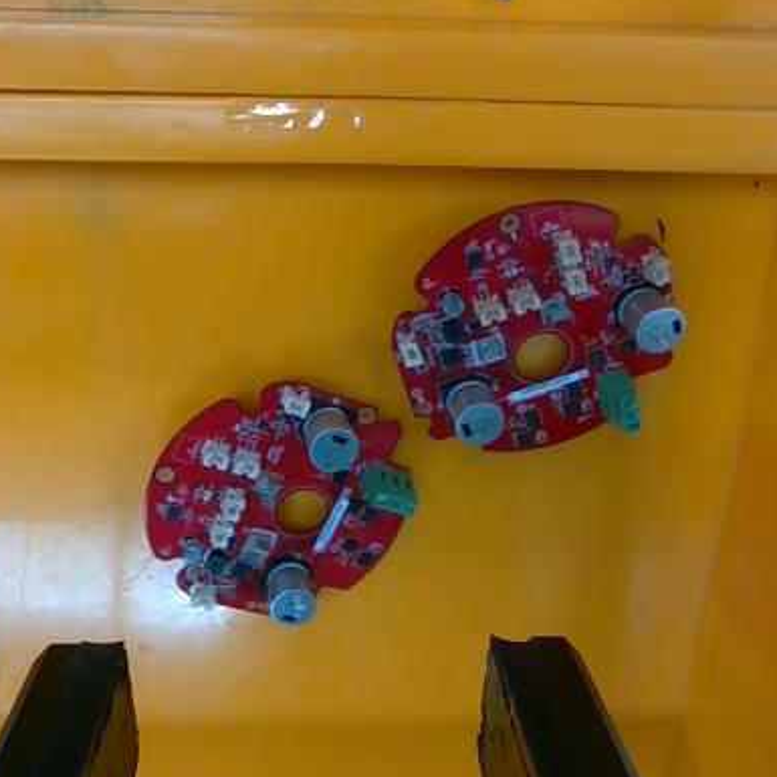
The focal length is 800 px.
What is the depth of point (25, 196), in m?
0.251
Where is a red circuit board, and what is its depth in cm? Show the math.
Location: (574, 273)
Opposite edges: (400, 371), (668, 281)
Size in pixels = sqrt((668 - 400)^2 + (371 - 281)^2) = 283 px
True size: about 8.9 cm
Distance from the camera = focal length * true size / size in pixels = 800 * 8.9 / 283 = 25.2 cm
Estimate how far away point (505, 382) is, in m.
0.265
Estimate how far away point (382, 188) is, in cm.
25.2
